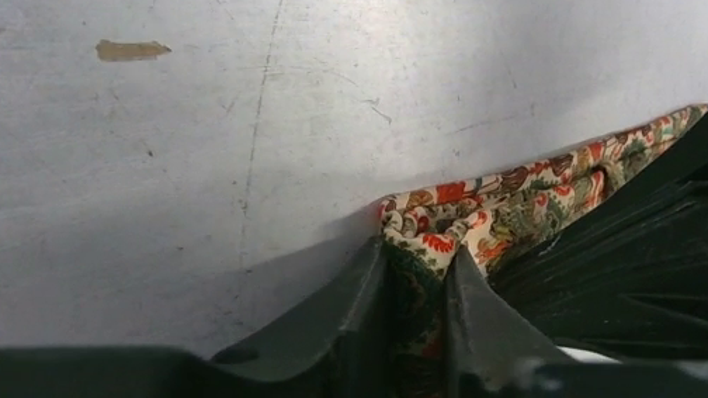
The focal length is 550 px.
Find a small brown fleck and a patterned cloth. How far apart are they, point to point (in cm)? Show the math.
Small brown fleck: at (110, 51), depth ≈ 9.4 cm
Patterned cloth: at (503, 213), depth ≈ 17.1 cm
Difference in the image plane ≈ 8.3 cm
Depth difference = 17.1 − 9.4 = 7.7 cm
Distance = √(difference in the image plane² + depth difference²) = √(8.3² + 7.7²) = 11.3 cm
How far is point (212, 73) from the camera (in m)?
0.11
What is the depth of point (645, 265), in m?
0.13
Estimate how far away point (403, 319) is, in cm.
13.0
